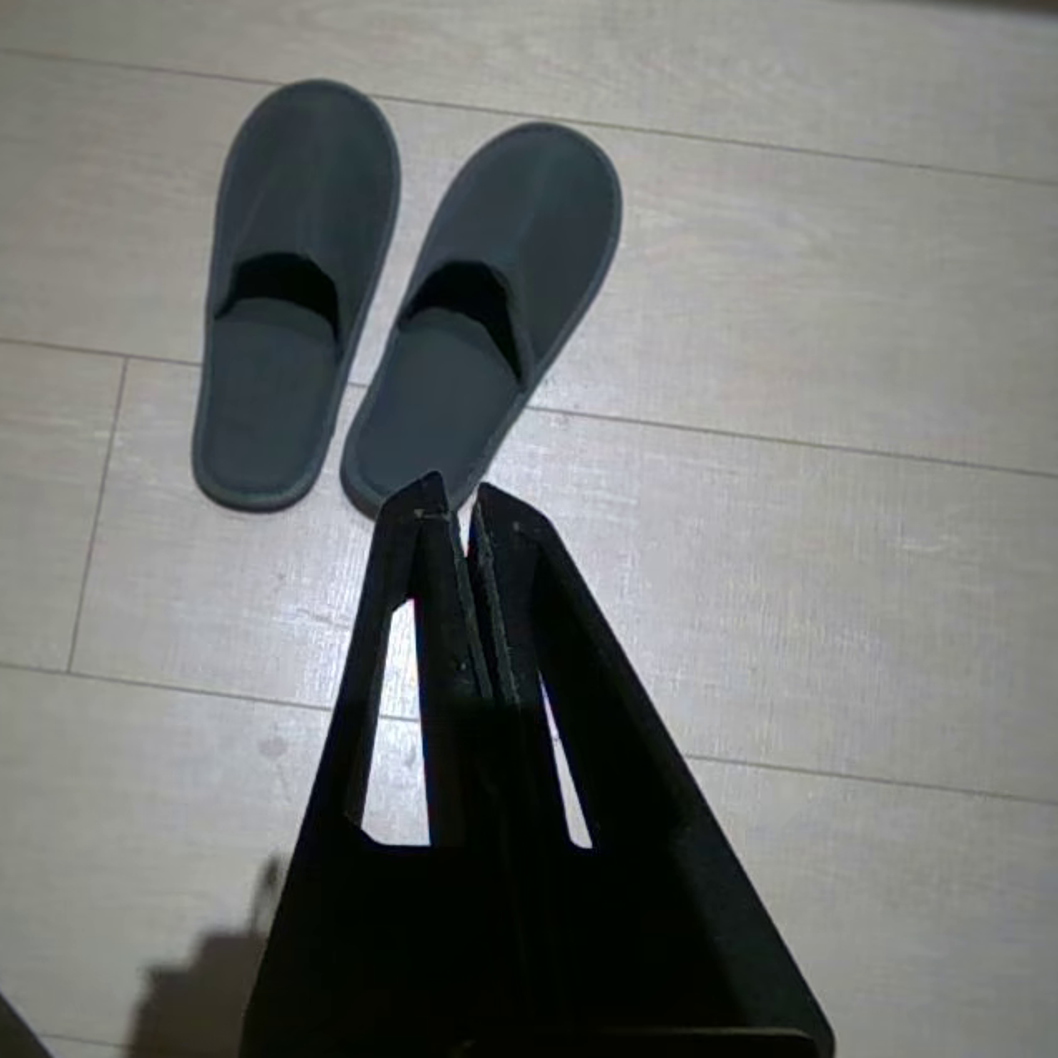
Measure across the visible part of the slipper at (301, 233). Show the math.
Real span ≈ 27.0 cm
Opposite edges: (246, 510), (331, 83)
Span in pixels = sqrt((331 - 246)^2 + (510 - 83)^2) = 435 px
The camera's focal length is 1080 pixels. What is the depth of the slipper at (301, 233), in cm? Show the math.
Depth = focal length * real span / span in pixels = 1080 * 27.0 / 435 = 67.0 cm
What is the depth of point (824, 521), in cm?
64.9
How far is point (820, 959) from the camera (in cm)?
60.1
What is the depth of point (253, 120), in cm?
67.8
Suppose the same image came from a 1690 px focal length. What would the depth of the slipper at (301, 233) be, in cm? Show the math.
Depth = focal length * real span / span in pixels = 1690 * 27.0 / 435 = 104.9 cm
